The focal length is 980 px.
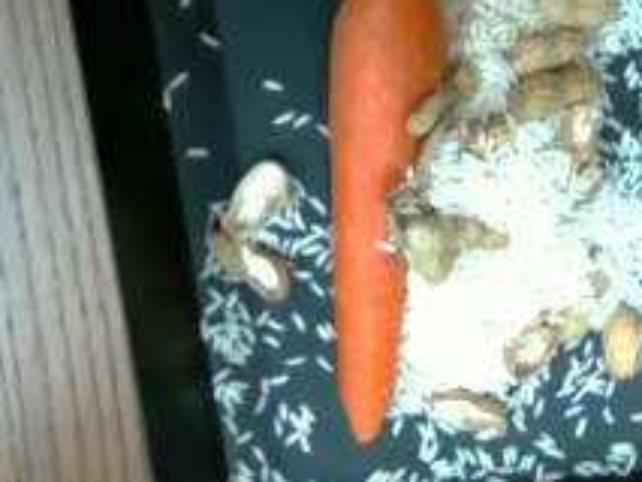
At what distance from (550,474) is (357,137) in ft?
0.40

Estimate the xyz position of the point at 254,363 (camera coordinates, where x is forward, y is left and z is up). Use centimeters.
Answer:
(30.2, 2.0, -3.6)

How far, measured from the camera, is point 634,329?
28.6 centimetres

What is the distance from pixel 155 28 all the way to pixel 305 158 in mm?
57

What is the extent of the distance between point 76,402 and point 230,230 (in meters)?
0.08

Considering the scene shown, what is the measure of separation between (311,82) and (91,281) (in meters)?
0.09

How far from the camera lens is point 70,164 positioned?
29.6cm

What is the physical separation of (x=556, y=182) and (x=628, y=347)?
6.0 centimetres

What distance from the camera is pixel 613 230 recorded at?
10.96 inches

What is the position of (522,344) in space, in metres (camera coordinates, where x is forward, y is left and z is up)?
(0.285, -0.059, -0.030)

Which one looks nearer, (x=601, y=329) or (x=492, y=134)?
(x=492, y=134)

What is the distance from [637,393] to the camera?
29.3 cm

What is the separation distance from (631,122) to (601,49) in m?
0.02

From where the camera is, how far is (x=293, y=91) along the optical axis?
281 mm

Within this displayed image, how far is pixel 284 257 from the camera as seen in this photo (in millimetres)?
293

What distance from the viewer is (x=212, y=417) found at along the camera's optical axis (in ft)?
1.01

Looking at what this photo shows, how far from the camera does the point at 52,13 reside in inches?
11.24

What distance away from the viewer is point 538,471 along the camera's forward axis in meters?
0.30

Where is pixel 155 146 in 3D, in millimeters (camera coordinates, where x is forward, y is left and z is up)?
(287, 48, 28)
